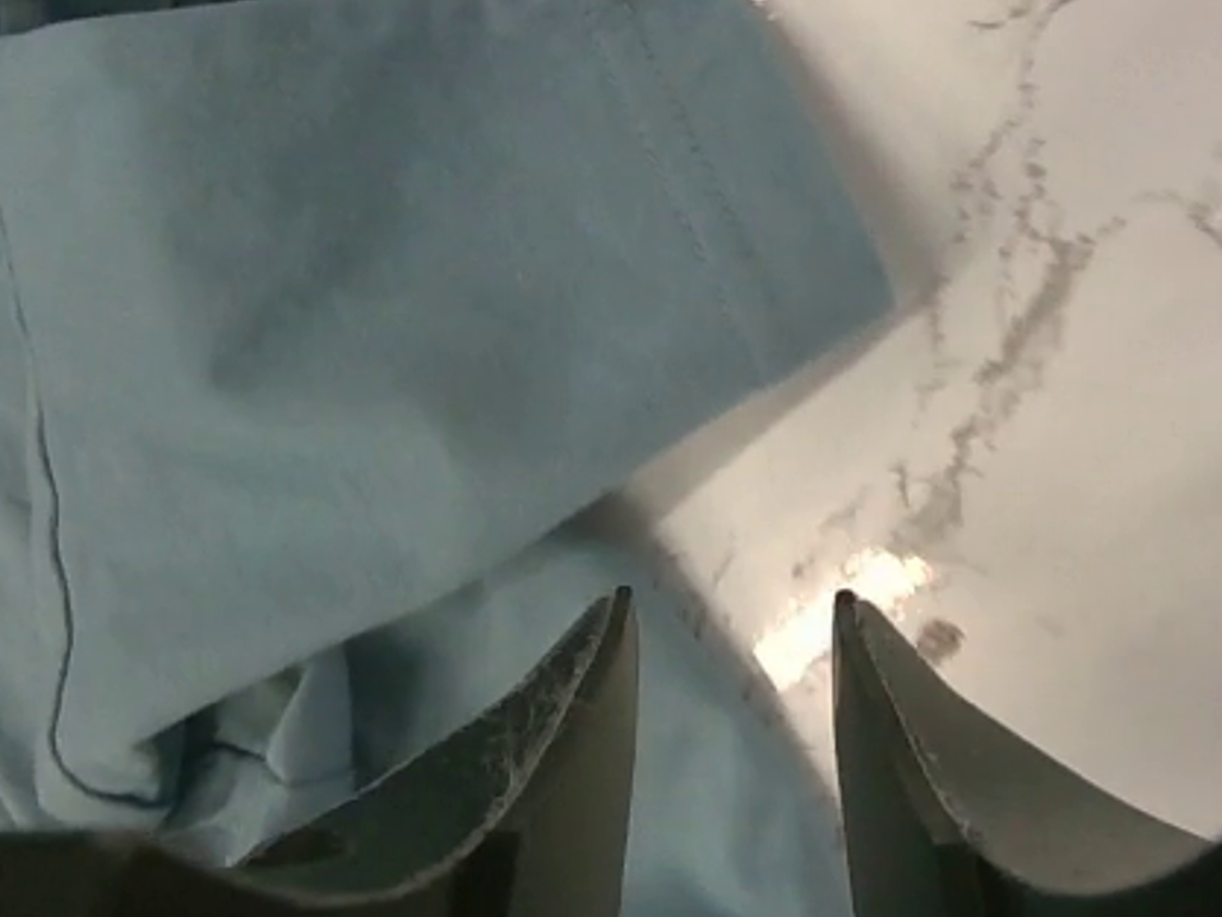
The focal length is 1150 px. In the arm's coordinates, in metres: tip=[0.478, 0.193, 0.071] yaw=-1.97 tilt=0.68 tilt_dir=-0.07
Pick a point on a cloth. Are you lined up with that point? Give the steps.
Cloth: at (256, 306)
Where the gripper would land, going straight down: (813, 525)
Gap right in the picture ≈ -0.078 m
Gap up in the picture ≈ 0.040 m
Picture right, in the arm's axes = (cos(yaw), sin(yaw)) = (cos(-1.97), sin(-1.97)) = (-0.389, -0.921)
Picture up, in the arm's axes = (-sin(yaw), cos(yaw)) = (0.921, -0.389)
Move = gap right · picture right + gap up · picture up = -0.078 · (-0.389, -0.921) + 0.040 · (0.921, -0.389) = (0.067, 0.056) m
Goal = tip + move = (0.478, 0.193) + (0.067, 0.056) = (0.545, 0.249) m
Distance to move = √(0.067² + 0.056²) = 0.087 m
Lined up (within 0.02 m)? 0.087 ≥ 0.02, so no
